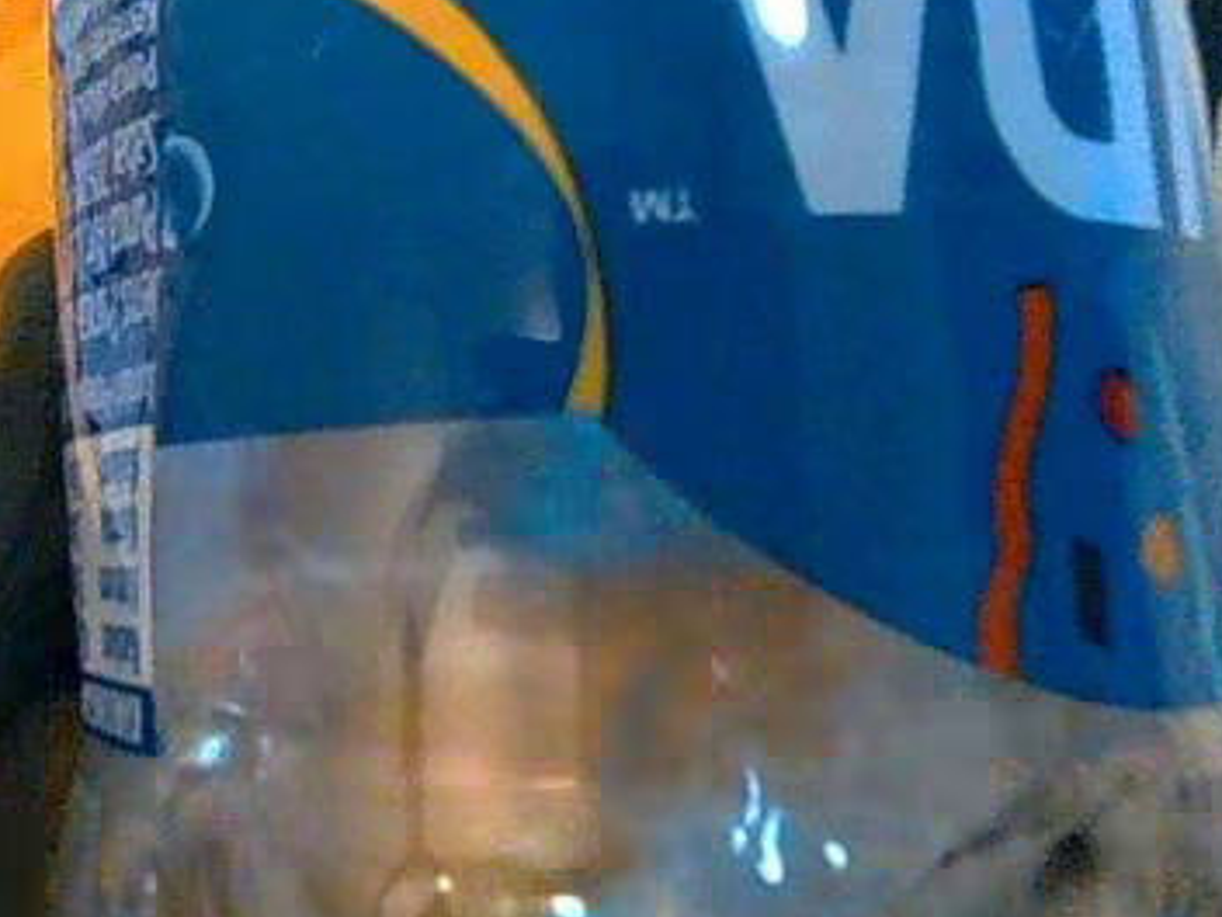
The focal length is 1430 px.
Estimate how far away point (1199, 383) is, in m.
0.067
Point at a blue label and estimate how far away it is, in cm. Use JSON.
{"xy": [702, 85], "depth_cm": 6.0}
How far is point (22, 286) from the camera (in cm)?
9.6
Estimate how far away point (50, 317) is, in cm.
8.9
